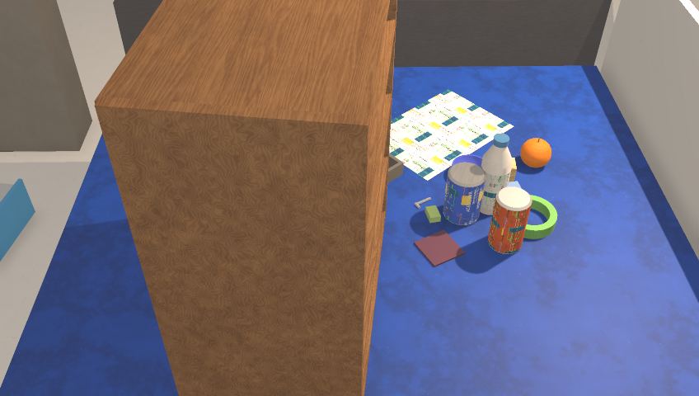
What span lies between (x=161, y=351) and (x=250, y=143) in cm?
60.7

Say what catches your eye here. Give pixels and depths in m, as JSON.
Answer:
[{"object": "tile", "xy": [439, 248], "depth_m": 1.359}]

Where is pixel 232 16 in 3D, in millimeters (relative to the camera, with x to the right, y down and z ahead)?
(-141, -219, 845)

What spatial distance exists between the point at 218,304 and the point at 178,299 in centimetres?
5.2

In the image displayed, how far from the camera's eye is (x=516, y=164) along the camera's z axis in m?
1.556

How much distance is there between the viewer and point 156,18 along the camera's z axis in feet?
2.756

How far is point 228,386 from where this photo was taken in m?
1.026

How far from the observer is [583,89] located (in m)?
1.779

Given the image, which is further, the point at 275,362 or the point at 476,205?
the point at 476,205

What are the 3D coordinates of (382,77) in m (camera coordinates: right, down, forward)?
(0.047, -0.172, 1.005)

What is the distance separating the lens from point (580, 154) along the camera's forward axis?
1.583 metres

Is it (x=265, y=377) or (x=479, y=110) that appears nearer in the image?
(x=265, y=377)

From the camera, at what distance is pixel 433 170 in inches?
60.64

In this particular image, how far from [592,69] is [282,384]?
1273mm

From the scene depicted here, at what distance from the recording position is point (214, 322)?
3.038 feet

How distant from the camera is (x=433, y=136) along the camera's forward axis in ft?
5.351

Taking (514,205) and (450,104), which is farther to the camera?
(450,104)

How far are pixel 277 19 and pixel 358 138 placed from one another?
233 millimetres
